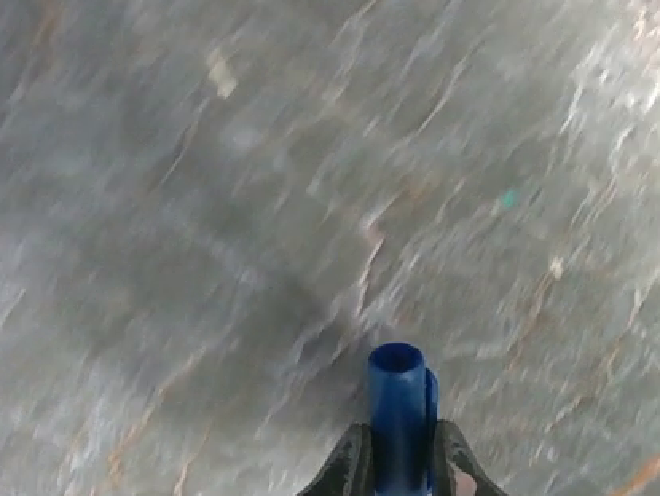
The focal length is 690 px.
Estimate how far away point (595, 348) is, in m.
0.151
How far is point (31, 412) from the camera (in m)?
0.141
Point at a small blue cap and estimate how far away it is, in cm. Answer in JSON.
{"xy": [402, 386], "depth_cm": 12.9}
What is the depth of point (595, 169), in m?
0.130
